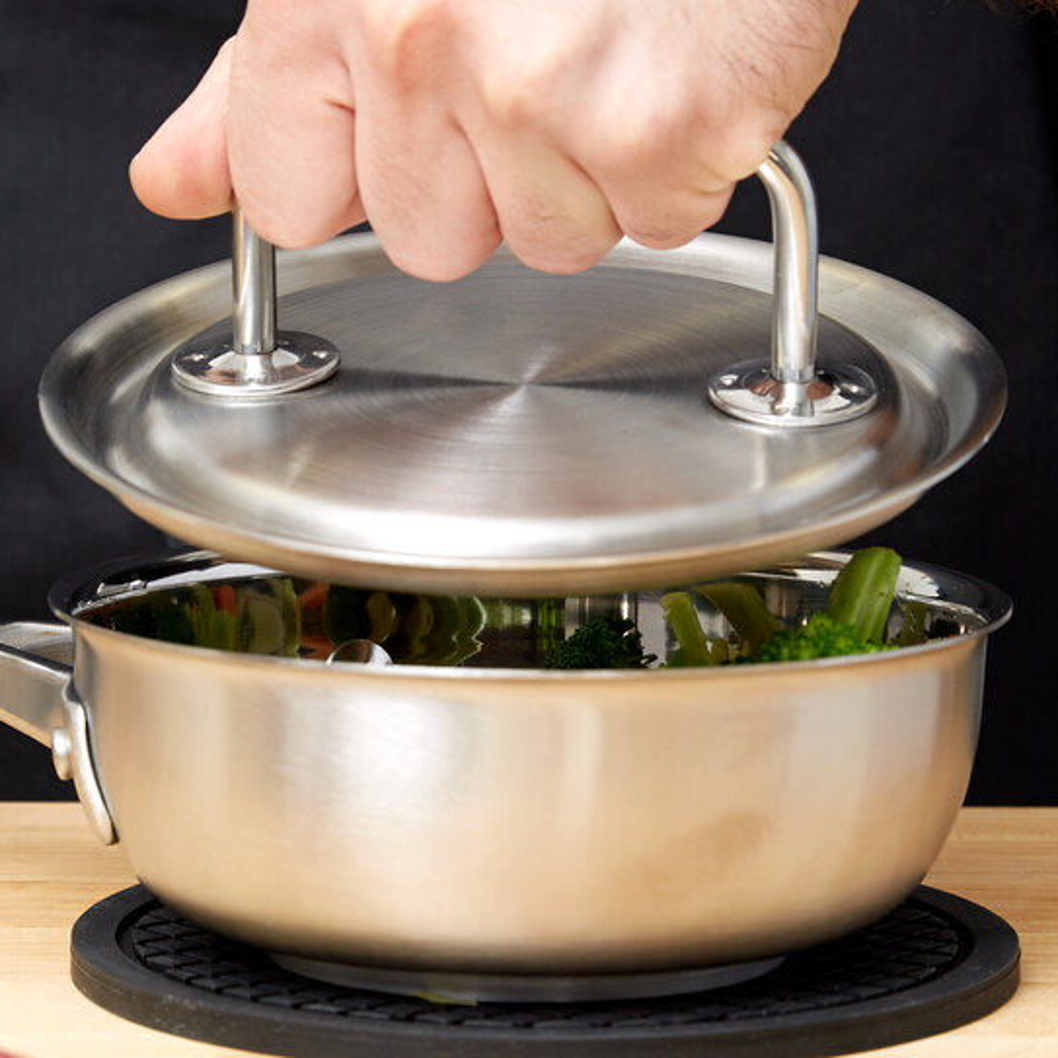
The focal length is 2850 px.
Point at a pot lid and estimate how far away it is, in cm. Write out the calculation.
Pixel: (525, 410)
Opposite edges: (49, 425), (1000, 394)
Apparent size = √((1000 - 49)² + (425 - 394)²) = 952 px
Actual size ≈ 16.5 cm
Distance = focal length × actual size / apparent size = 2850 × 16.5 / 952 = 49.4 cm
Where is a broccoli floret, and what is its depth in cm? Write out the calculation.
Pixel: (815, 642)
Opposite edges: (745, 657), (895, 645)
Apparent size = √((895 - 745)² + (657 - 645)²) = 150 px
Actual size ≈ 2.6 cm
Distance = focal length × actual size / apparent size = 2850 × 2.6 / 150 = 49.4 cm
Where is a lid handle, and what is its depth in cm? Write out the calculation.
Pixel: (792, 322)
Opposite edges: (784, 141), (795, 425)
Apparent size = √((795 - 784)² + (425 - 141)²) = 284 px
Actual size ≈ 4.9 cm
Distance = focal length × actual size / apparent size = 2850 × 4.9 / 284 = 49.2 cm
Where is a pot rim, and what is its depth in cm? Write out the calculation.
Pixel: (213, 566)
Opposite edges: (49, 604), (1008, 620)
Apparent size = √((1008 - 49)² + (620 - 604)²) = 959 px
Actual size ≈ 18.2 cm
Distance = focal length × actual size / apparent size = 2850 × 18.2 / 959 = 54.1 cm
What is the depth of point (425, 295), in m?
0.546
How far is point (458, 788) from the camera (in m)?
0.457
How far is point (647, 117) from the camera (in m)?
0.472
